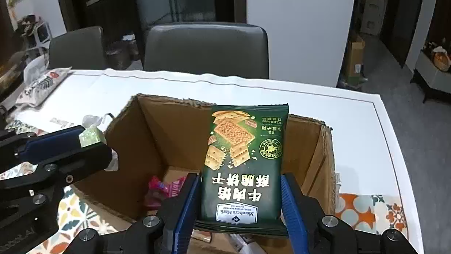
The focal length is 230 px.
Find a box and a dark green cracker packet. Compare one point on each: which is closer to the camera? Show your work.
Box: pixel (324, 158), depth ≈ 20.6 cm
Dark green cracker packet: pixel (244, 164), depth ≈ 11.9 cm
Comparison: 11.9 < 20.6
Closer: dark green cracker packet
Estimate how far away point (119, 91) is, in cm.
54.1
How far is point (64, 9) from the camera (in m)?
1.283
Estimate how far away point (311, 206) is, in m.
0.084
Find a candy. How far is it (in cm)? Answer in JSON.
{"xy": [91, 138], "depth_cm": 14.0}
